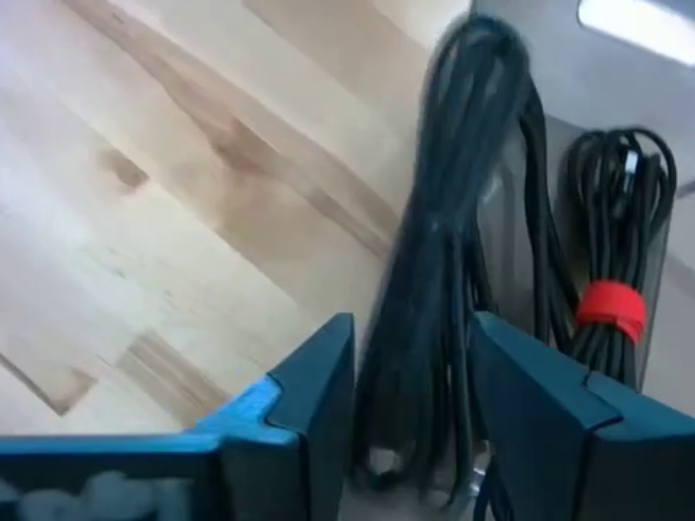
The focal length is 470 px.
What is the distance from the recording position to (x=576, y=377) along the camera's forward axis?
0.073 metres

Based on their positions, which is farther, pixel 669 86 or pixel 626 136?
pixel 669 86

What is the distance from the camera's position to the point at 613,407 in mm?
63

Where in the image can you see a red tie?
(613,313)

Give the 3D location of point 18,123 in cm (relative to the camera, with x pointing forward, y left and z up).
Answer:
(20.4, 13.7, 5.7)

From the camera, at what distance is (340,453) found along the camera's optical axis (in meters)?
0.087

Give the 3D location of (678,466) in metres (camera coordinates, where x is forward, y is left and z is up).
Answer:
(0.045, -0.034, -0.021)

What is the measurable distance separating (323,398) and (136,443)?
0.112ft

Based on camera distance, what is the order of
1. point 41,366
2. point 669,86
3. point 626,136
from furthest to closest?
point 669,86 > point 626,136 > point 41,366

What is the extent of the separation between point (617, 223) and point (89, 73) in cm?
24.0

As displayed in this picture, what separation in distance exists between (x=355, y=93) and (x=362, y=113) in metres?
0.011

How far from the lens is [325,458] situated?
0.224ft

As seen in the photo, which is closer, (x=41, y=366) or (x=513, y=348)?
(x=513, y=348)

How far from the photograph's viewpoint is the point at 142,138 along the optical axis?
207 mm

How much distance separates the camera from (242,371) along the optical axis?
0.190 m

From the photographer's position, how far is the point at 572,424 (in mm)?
64

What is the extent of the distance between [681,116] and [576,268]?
10.7 cm

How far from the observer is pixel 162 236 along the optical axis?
0.651ft
